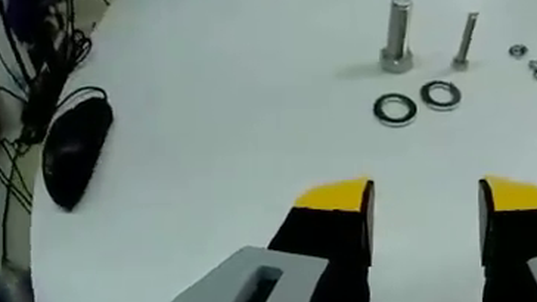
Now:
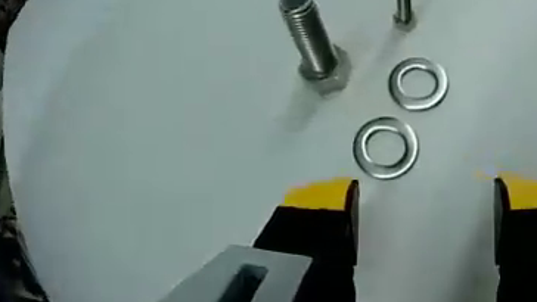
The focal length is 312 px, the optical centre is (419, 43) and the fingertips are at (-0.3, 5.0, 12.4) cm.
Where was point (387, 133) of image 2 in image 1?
[401, 104]
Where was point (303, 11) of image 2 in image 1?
[403, 6]
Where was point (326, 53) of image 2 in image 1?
[400, 44]
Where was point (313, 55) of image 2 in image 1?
[393, 39]
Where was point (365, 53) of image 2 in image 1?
[425, 67]
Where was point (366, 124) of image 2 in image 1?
[395, 95]
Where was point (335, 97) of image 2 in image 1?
[388, 76]
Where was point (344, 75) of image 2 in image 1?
[404, 68]
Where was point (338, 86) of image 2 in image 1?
[396, 71]
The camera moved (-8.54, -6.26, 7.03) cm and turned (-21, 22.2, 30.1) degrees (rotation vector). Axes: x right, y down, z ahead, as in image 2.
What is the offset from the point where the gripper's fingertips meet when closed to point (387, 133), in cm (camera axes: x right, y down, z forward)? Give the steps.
Same point in image 1: (401, 104)
Lens distortion: small
Corrected for the turn = (401, 104) rotated by (21, -22.2, -30.1) degrees = (282, 27)
Disparity in y = 27 - 133 = -106 px
Pixels from centre = 27 - 43 = -16 px
Depth = (focal length * move down - pixels from centre * move ahead) / disparity = (312 * (-6.26) - (-16) * 7.03) / (-106) = (-1953.12 - (-112.48)) / (-106) = -1840.64 / (-106) = 17.4 cm
Right of the camera: about -1.8 cm
Down from the camera: about 5.2 cm
From the fingertips = (right, down, depth) - fingertips = (-1.8, 5.2, 17.4) - (-0.3, 5.0, 12.4) = (-1.5, 0.2, 5.0) cm
Between the fingers? no
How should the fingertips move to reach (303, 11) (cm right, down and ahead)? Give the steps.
Same point in image 1: (403, 6)
Lens distortion: too large to triangulate
Estimated depth: about 13.8 cm
Right of the camera: about -5.4 cm
Down from the camera: about -1.5 cm
From the fingertips = (right, down, depth) - fingertips = (-5.4, -1.5, 13.8) - (-0.3, 5.0, 12.4) = (-5.1, -6.5, 1.4) cm
Between the fingers? no
